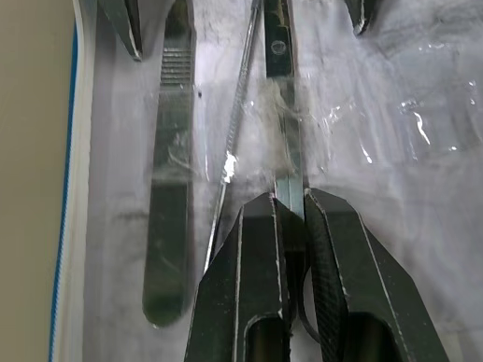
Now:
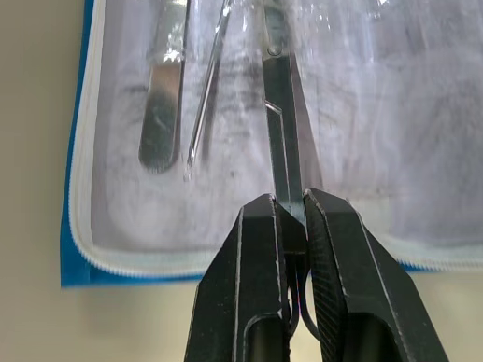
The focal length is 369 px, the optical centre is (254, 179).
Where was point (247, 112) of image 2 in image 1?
hidden
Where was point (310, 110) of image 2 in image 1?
hidden
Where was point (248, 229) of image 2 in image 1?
on the gripper
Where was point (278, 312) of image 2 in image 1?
on the gripper
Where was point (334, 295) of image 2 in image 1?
on the gripper
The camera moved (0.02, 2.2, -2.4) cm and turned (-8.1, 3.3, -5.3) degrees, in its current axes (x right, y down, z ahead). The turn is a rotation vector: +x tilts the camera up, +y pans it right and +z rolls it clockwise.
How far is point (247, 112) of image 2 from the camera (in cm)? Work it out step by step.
Same point in image 1: hidden, so can't triangulate
Depth by eye ≈ 12.0 cm
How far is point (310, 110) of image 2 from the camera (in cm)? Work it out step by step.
Same point in image 1: hidden, so can't triangulate
Depth by eye ≈ 12.0 cm
